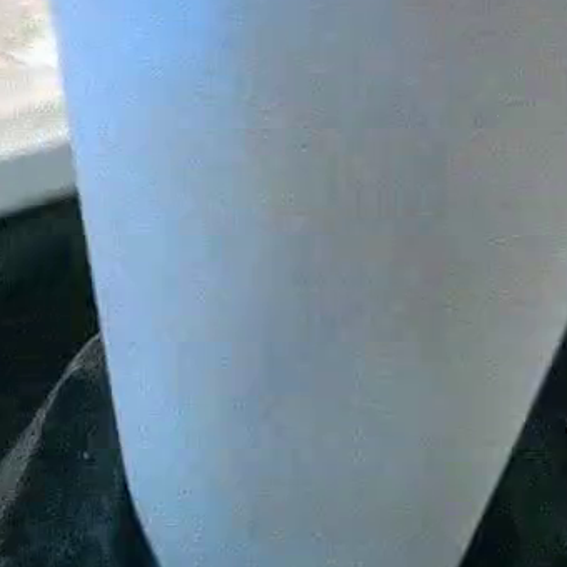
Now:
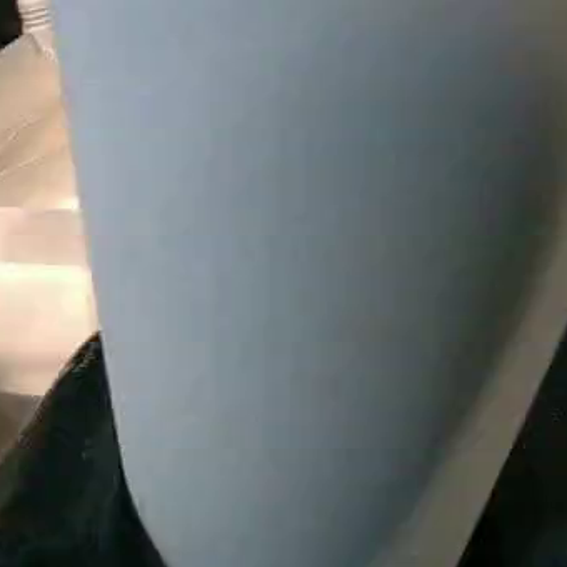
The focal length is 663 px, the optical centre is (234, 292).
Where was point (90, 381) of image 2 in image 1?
on the gripper
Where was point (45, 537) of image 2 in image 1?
on the gripper
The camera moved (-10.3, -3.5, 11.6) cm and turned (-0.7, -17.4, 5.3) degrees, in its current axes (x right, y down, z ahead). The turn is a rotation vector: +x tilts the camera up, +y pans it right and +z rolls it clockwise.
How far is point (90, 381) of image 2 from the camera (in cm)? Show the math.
Match in image 1: it moves with the camera, so can't triangulate
Depth by eye ≈ 7.9 cm
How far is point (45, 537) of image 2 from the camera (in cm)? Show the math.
Match in image 1: it moves with the camera, so can't triangulate
Depth by eye ≈ 6.1 cm
